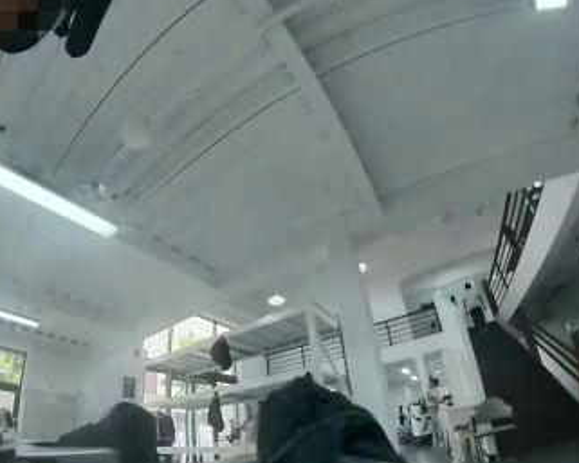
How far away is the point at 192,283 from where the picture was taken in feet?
10.08

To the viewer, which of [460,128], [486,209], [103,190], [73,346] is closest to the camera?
[103,190]

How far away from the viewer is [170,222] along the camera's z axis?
2446mm

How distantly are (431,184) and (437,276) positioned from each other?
6093 millimetres

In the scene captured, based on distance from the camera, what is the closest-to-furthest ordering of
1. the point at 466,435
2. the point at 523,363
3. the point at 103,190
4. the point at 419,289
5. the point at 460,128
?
the point at 103,190 < the point at 460,128 < the point at 466,435 < the point at 523,363 < the point at 419,289

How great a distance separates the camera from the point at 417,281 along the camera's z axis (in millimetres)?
7512

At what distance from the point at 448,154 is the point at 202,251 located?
2.46 m

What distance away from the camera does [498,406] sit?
7.007 ft

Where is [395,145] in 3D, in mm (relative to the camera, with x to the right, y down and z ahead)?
(800, -697, 2077)

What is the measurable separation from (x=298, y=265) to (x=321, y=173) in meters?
0.94

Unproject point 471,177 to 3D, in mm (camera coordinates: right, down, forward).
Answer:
(1529, -545, 2132)

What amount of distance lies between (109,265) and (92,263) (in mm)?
181

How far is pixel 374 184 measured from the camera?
236.7 cm

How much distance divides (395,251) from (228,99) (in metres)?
6.60

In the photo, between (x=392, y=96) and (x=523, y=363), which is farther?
(x=523, y=363)

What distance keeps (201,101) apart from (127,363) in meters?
5.46

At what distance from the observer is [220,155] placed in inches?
79.72

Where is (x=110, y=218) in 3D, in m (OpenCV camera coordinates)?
(-1.324, -0.158, 1.903)

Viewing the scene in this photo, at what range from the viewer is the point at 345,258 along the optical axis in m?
2.29

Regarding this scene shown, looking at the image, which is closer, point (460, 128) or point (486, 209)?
point (460, 128)

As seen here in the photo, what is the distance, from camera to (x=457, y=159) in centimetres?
216.2

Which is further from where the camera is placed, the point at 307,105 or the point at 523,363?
the point at 523,363

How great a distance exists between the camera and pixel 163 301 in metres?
3.46
